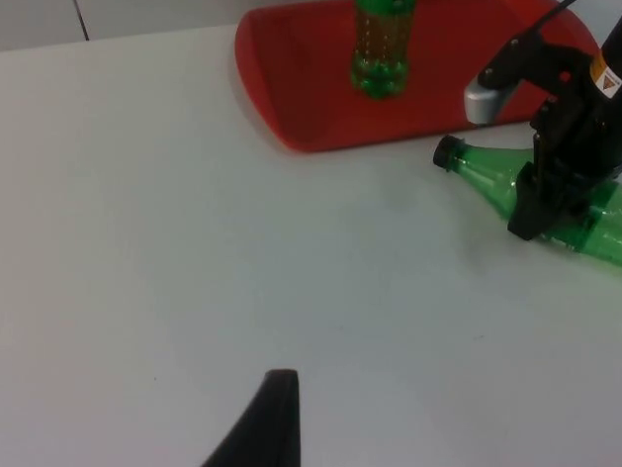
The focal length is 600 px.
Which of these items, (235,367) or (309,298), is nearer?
(235,367)

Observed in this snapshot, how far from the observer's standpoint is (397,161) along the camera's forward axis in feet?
1.912

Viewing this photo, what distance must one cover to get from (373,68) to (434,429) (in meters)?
0.366

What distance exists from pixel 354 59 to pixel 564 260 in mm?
291

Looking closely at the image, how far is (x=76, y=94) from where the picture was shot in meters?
0.646

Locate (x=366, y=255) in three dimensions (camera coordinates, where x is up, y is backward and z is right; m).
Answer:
(-0.019, -0.507, 0.046)

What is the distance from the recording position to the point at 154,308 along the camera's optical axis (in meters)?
0.472

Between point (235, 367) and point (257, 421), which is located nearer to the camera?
point (257, 421)

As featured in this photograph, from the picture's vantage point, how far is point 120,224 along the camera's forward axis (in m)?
0.529

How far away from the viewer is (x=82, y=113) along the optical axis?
2.057ft

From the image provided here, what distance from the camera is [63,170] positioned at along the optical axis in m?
0.571

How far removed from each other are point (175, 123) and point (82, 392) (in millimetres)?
294

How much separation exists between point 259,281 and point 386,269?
104 mm

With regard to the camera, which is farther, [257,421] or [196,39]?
[196,39]

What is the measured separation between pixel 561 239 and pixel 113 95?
462mm

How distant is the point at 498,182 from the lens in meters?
0.508

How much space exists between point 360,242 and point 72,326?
9.32 inches

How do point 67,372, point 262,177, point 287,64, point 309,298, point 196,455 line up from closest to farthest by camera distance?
1. point 196,455
2. point 67,372
3. point 309,298
4. point 262,177
5. point 287,64

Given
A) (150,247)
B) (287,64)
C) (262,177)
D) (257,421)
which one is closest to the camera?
(257,421)

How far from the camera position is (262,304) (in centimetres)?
47.5

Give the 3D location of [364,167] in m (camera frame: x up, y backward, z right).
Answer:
(0.063, -0.577, 0.051)

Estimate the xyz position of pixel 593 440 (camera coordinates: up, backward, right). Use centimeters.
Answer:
(-13.8, -40.5, 18.9)

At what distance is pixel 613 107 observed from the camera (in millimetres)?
388
